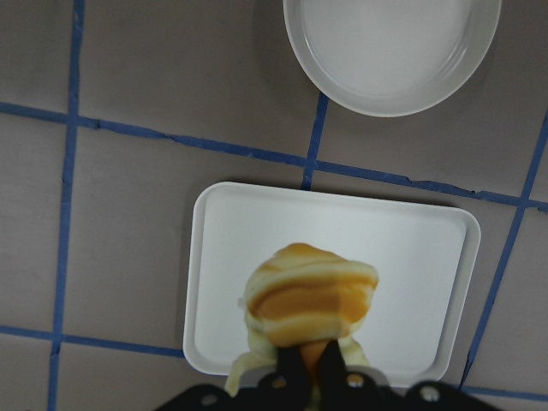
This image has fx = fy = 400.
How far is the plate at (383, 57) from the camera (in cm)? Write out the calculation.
Physical size ≈ 17.6 cm
Edge pixels: (297, 58), (482, 58)
Size in the image = 482 - 297 = 185 px
Depth = focal length · physical size / size in the image = 400 · 17.6 / 185 = 38.1 cm
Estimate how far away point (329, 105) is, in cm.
39.6
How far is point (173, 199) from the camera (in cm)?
41.0
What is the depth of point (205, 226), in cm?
41.5
